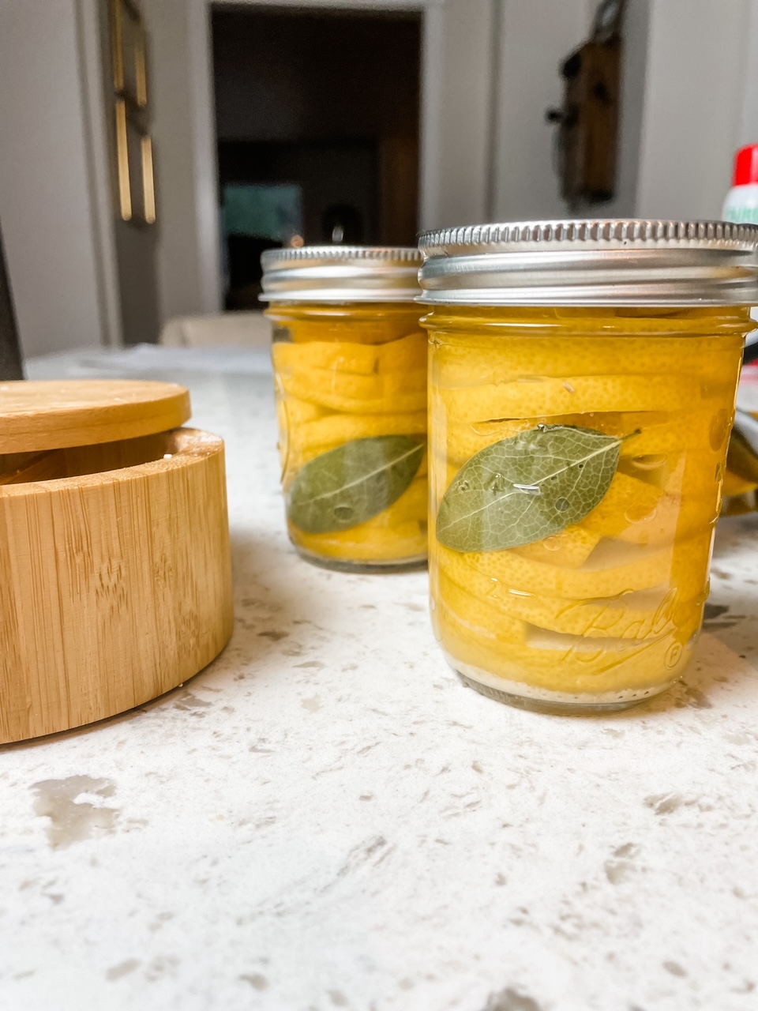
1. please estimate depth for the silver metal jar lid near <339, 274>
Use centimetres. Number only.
40
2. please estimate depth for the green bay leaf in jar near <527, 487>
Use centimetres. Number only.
32
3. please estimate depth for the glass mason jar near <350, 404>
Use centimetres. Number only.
42
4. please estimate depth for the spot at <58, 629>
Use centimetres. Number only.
31
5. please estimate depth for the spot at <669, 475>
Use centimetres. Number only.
32
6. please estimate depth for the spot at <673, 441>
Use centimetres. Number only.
31
